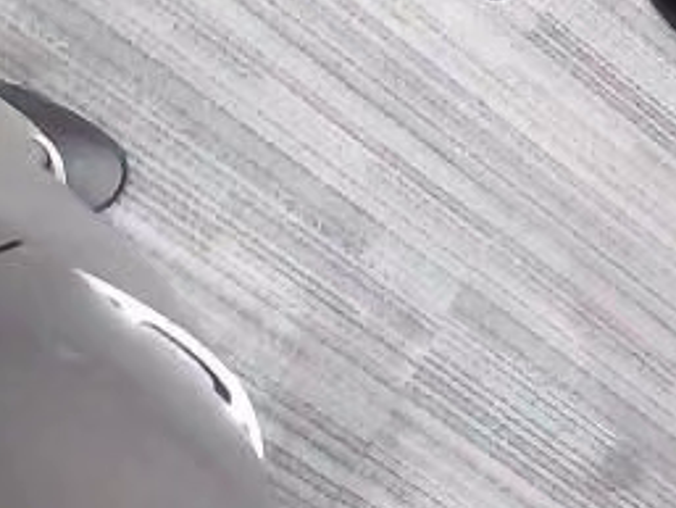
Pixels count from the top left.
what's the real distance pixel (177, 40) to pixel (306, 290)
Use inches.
Roughly 8 in.
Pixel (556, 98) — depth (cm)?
I'd say 61 cm.
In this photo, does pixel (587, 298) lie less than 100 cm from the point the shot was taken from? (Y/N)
Y
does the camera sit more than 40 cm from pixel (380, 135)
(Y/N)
Y
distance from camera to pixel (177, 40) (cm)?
57 cm, roughly.
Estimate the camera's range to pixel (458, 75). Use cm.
That's 60 cm.
